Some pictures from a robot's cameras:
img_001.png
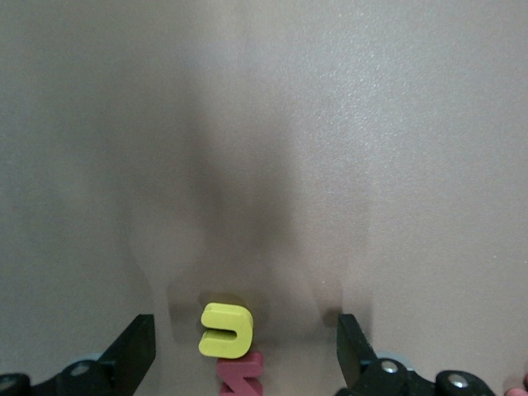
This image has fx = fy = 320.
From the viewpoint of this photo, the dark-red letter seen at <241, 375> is 15.2 cm away.
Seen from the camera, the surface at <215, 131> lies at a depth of 13.7 cm.
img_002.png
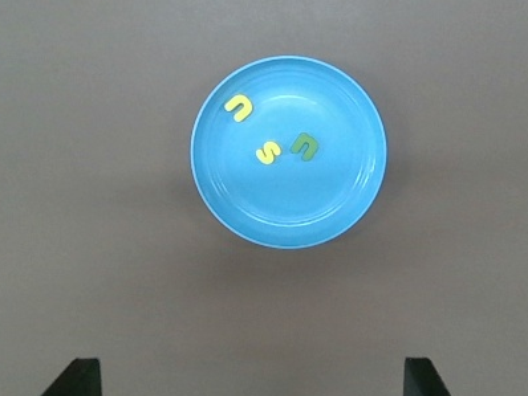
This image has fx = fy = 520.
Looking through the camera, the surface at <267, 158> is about 53.3 cm away.
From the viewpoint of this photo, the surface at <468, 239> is 55.5 cm away.
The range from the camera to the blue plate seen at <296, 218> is 54.8 cm.
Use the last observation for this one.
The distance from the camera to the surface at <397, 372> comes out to 59.9 cm.
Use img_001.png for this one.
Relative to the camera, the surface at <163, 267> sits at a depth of 14.9 cm.
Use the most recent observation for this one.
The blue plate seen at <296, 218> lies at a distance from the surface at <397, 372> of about 22.5 cm.
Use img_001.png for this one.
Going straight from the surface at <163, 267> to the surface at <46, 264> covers 5.6 cm.
